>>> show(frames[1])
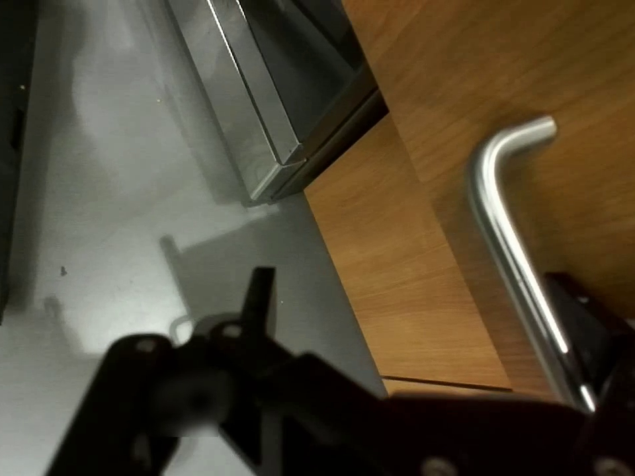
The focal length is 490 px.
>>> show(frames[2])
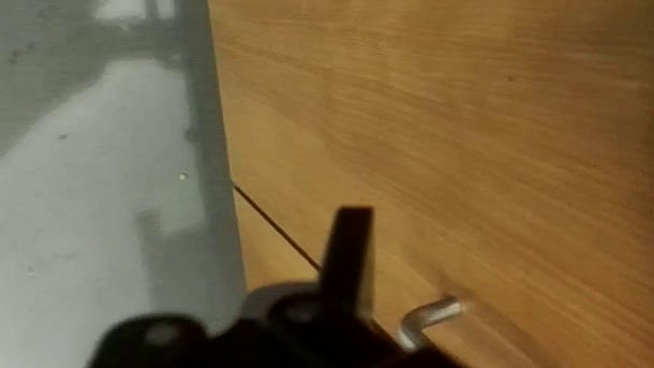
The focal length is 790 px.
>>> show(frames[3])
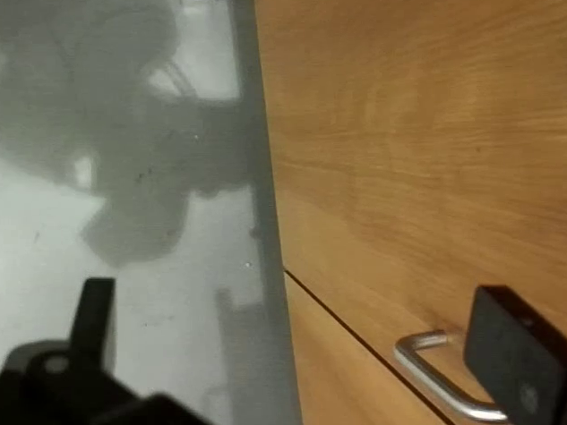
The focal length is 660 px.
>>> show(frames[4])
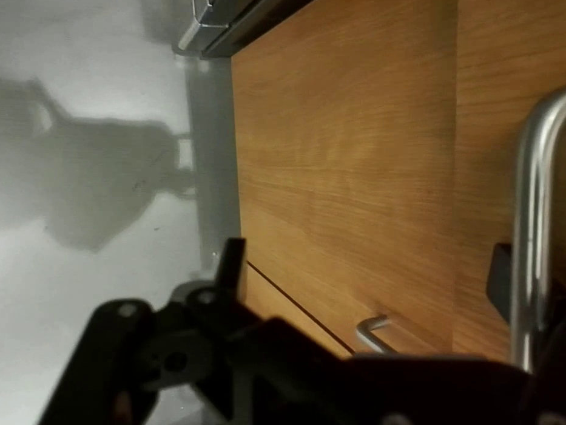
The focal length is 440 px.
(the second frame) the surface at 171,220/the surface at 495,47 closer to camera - the surface at 495,47
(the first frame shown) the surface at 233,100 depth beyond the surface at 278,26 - 198 mm
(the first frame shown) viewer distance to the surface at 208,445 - 842 mm
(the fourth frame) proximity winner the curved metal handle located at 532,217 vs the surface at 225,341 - the surface at 225,341
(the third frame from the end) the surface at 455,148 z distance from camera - 343 mm
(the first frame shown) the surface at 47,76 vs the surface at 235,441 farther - the surface at 47,76
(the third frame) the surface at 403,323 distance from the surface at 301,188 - 269 mm
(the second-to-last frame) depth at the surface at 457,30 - 348 mm
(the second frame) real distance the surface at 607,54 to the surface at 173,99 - 701 mm
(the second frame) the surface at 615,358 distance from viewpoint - 261 mm
